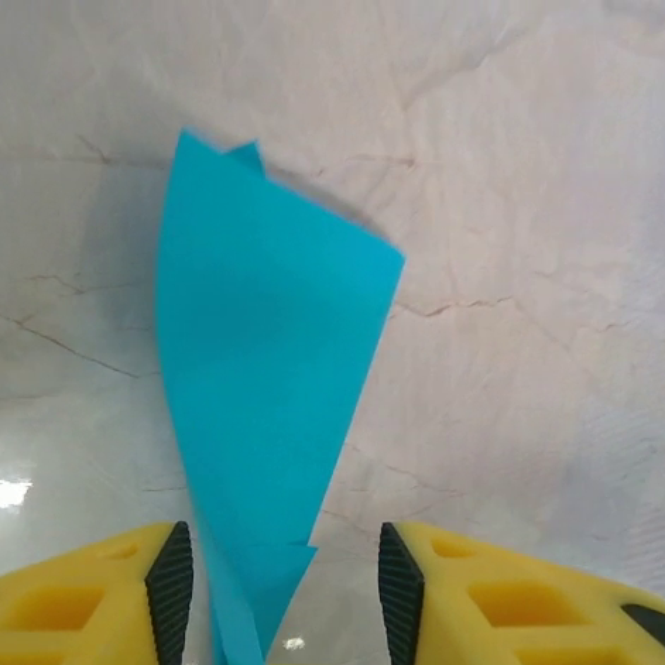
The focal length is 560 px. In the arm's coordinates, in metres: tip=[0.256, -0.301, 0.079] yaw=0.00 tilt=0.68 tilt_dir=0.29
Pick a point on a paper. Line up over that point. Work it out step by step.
Paper: pixel (277, 290)
Where the gripper would land: (133, 429)
Error right in the image ≈ 0.043 m
Error up in the image ≈ 0.031 m
Image right, in the arm's axes = (cos(yaw), sin(yaw)) = (cos(0.00), sin(0.00)) = (1.000, 0.000)
Image up, in the arm's axes = (-sin(yaw), cos(yaw)) = (0.000, 1.000)
Move = error right · image right + error up · image up = 0.043 · (1.000, 0.000) + 0.031 · (0.000, 1.000) = (0.043, 0.031) m
Goal = tip + move = (0.256, -0.301) + (0.043, 0.031) = (0.299, -0.270) m
Distance to move = √(0.043² + 0.031²) = 0.053 m
Lined up to begin with (within 0.02 m)? 0.053 ≥ 0.02, so no
